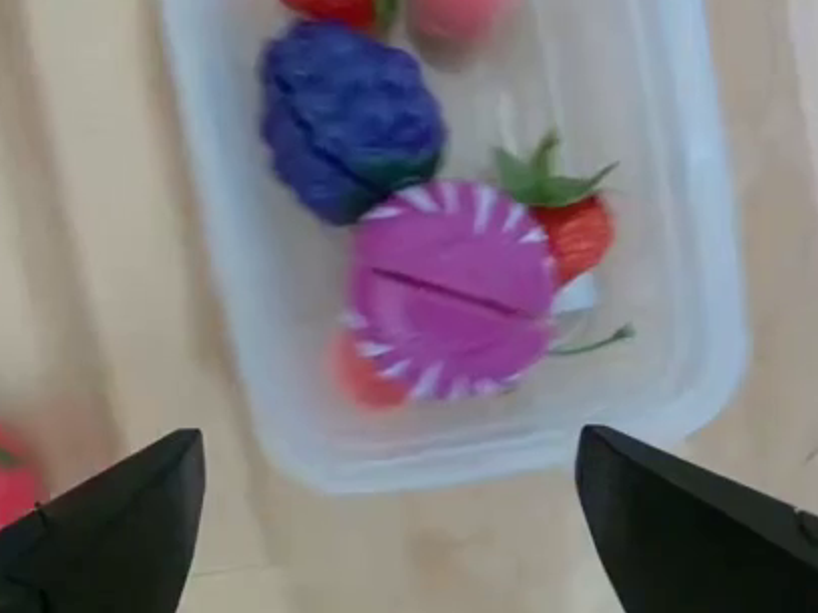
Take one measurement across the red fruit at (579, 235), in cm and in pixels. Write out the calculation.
Physical size ≈ 1.9 cm
Edge pixels: (568, 207), (592, 267)
Size in pixels = √((592 − 568)² + (267 − 207)²) = 65 px
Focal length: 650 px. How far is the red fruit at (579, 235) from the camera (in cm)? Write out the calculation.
Distance = focal length × physical size / size in pixels = 650 × 1.9 / 65 = 19.0 cm
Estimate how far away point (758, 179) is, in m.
0.20
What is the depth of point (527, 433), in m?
0.21
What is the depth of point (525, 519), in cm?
21.7
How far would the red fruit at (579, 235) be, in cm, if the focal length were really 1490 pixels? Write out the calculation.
Distance = focal length × physical size / size in pixels = 1490 × 1.9 / 65 = 43.6 cm
